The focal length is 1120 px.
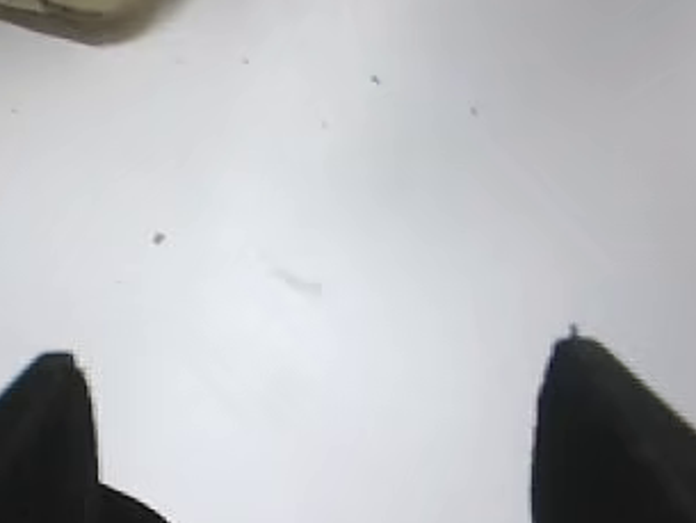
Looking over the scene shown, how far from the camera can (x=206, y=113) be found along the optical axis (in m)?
0.353

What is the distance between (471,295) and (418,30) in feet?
0.277

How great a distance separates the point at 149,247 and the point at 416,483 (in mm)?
115

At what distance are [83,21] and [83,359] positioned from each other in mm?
112

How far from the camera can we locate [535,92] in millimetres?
342

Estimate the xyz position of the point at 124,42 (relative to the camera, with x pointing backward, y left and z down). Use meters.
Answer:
(-0.350, 0.071, -0.069)

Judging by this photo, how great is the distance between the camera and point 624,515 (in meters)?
0.094

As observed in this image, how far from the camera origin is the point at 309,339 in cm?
36.1

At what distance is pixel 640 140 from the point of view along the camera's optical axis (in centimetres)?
34.2

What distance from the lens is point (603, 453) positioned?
9.7cm

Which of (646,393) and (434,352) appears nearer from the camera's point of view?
(646,393)

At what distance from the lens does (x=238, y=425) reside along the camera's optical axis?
1.206ft

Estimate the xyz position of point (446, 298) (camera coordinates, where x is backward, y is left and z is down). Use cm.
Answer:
(-35.5, -3.1, 1.1)

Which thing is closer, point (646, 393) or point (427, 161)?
point (646, 393)

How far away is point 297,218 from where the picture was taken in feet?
1.167

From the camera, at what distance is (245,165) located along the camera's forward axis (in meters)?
0.355

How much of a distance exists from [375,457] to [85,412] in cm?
25.5

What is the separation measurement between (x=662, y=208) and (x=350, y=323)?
0.338 feet

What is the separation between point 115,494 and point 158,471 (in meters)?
0.020

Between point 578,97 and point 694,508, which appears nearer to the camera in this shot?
point 694,508

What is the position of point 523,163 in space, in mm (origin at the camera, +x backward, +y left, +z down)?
(-346, -54, -30)
